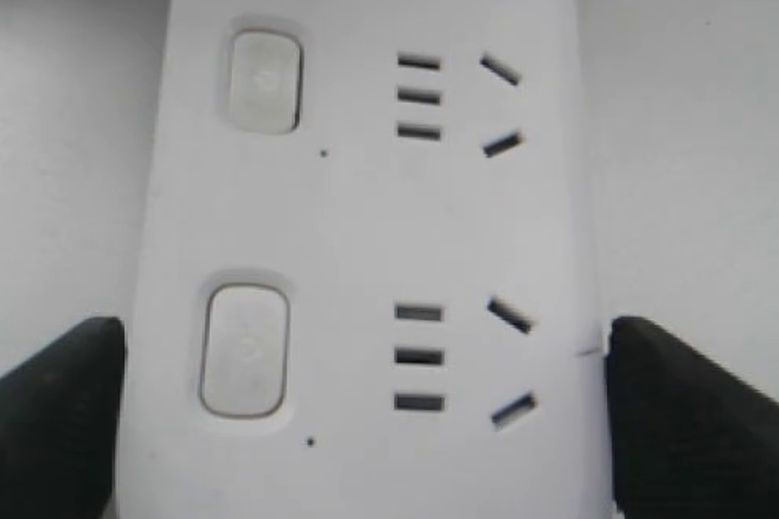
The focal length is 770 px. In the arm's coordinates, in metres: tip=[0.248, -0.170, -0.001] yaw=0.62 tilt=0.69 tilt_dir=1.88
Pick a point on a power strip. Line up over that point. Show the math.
Power strip: at (376, 437)
Where the gripper would land: (372, 405)
Gap right in the image ≈ -0.003 m
Gap up in the image ≈ -0.005 m
Image right, in the arm's axes = (cos(yaw), sin(yaw)) = (cos(0.62), sin(0.62)) = (0.814, 0.581)
Image up, in the arm's axes = (-sin(yaw), cos(yaw)) = (-0.581, 0.814)
Move = gap right * image right + gap up * image up = -0.003 * (0.814, 0.581) + (-0.005) * (-0.581, 0.814) = (0.000, -0.006) m
New position = tip + move = (0.248, -0.170) + (0.000, -0.006) = (0.248, -0.176) m
Length of the move = sqrt(0.000^2 + (-0.006)^2) = 0.006 m
Lined up already (within 0.02 m)? 0.006 < 0.02, so yes
